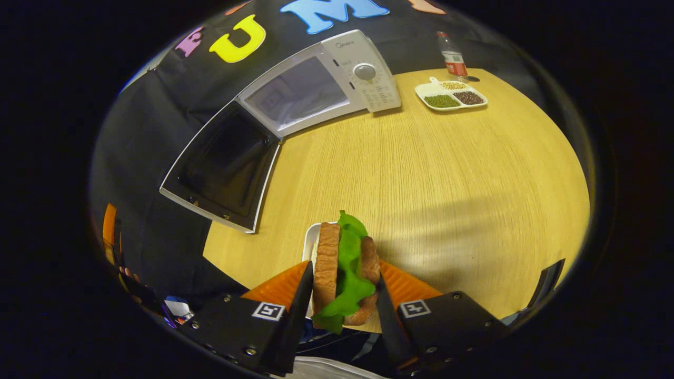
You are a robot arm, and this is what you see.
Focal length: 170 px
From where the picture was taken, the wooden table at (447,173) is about 22.6 cm away.
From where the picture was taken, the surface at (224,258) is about 37.7 cm away.
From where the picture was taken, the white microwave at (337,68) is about 26.8 cm away.
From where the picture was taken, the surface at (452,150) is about 23.8 cm away.
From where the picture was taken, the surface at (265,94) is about 38.1 cm away.
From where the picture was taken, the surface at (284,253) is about 29.3 cm away.
